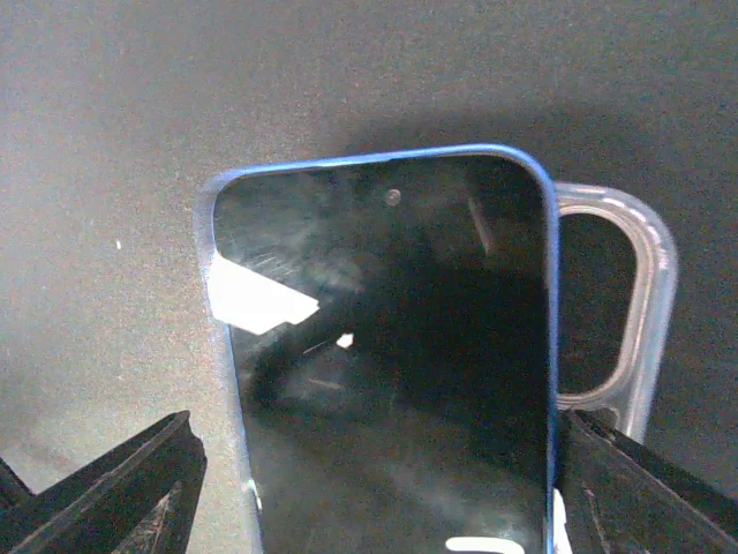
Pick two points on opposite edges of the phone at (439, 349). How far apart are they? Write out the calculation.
Actual size ≈ 6.1 cm
Edges: (232, 349), (555, 349)
Size in pixels = 555 − 232 = 323 px
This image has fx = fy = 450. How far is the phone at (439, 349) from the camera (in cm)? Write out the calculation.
Depth = focal length × actual size / size in pixels = 450 × 6.1 / 323 = 8.5 cm
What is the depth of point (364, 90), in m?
0.11
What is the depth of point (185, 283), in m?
0.14
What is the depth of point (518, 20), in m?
0.09
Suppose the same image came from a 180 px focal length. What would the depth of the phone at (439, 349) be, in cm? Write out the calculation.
Depth = focal length × actual size / size in pixels = 180 × 6.1 / 323 = 3.4 cm
